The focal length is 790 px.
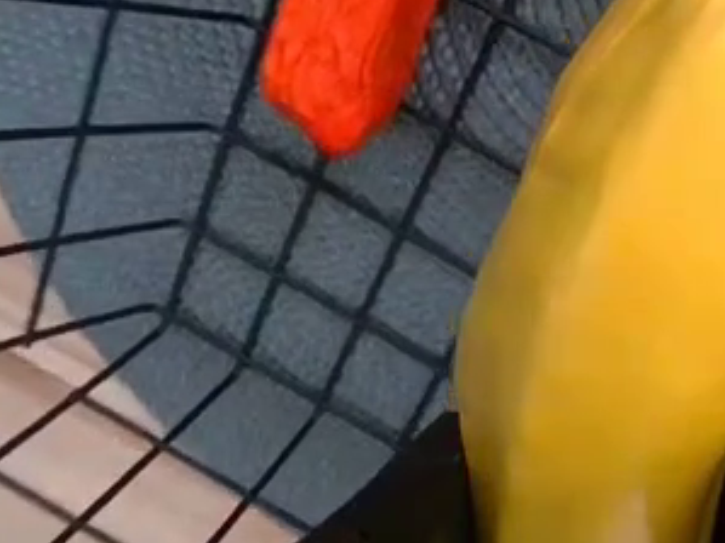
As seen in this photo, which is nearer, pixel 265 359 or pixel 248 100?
pixel 248 100

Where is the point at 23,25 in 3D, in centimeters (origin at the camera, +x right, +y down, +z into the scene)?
(-8.3, -6.1, 21.5)

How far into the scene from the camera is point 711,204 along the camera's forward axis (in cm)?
7.0

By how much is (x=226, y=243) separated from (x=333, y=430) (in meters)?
0.06

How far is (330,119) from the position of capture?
0.491 ft

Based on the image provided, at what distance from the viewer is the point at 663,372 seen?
0.08m

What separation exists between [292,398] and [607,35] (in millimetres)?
162

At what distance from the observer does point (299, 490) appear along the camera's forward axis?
0.760 ft

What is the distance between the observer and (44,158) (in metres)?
0.23

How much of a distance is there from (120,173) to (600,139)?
16.8cm

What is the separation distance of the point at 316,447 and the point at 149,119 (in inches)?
3.82

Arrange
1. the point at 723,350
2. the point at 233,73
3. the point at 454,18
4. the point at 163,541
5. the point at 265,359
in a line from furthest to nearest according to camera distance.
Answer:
1. the point at 163,541
2. the point at 265,359
3. the point at 233,73
4. the point at 454,18
5. the point at 723,350

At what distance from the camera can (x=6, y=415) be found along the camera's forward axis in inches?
10.53

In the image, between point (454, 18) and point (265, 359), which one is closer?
point (454, 18)

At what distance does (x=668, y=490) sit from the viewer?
0.265ft

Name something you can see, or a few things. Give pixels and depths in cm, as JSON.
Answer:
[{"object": "red chili", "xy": [364, 3], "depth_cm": 14.0}]

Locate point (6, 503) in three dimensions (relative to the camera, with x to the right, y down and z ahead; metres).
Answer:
(-0.117, 0.078, 0.282)

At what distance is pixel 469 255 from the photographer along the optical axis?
7.39 inches
